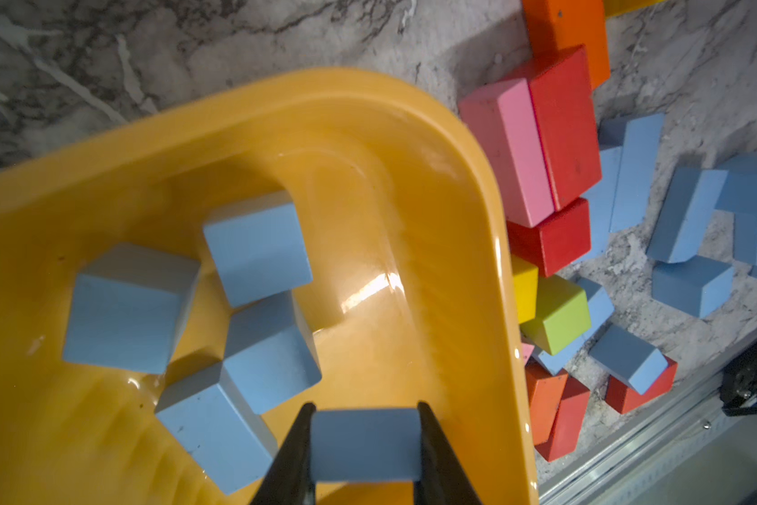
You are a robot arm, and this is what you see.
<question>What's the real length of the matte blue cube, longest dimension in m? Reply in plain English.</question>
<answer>End to end, the matte blue cube spans about 0.026m.</answer>
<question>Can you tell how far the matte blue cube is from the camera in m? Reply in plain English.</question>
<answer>The distance between the lens and the matte blue cube is 0.073m.</answer>
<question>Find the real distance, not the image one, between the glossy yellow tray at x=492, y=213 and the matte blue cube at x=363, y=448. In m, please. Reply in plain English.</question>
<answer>The distance separating the glossy yellow tray and the matte blue cube is roughly 0.066m.</answer>
